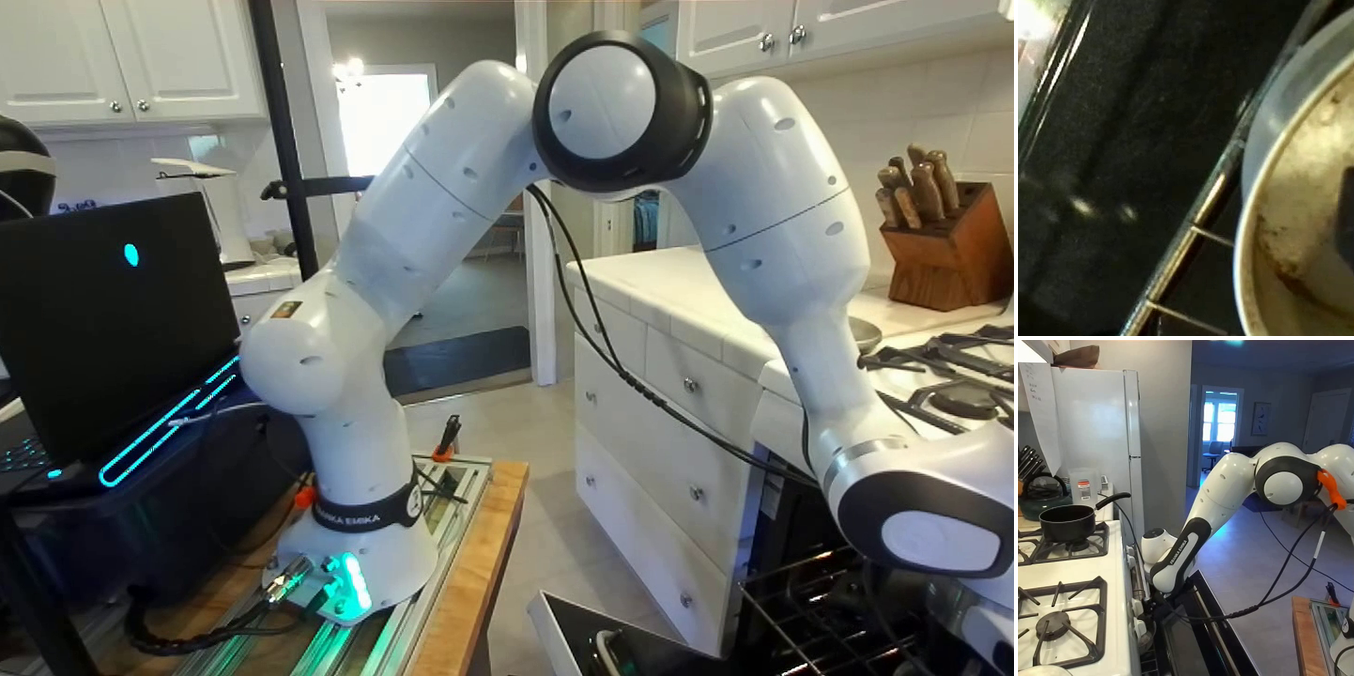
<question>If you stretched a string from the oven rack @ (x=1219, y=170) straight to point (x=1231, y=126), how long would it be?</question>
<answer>roughly 0.25 metres</answer>
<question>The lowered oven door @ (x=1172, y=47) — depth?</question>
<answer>Roughly 0.42 metres from the viewpoint.</answer>
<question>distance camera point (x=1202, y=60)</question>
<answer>Roughly 0.44 metres from the viewpoint.</answer>
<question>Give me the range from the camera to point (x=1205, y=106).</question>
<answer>Somewhere near 0.48 metres.</answer>
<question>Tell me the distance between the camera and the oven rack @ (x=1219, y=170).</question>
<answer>Roughly 0.27 metres from the viewpoint.</answer>
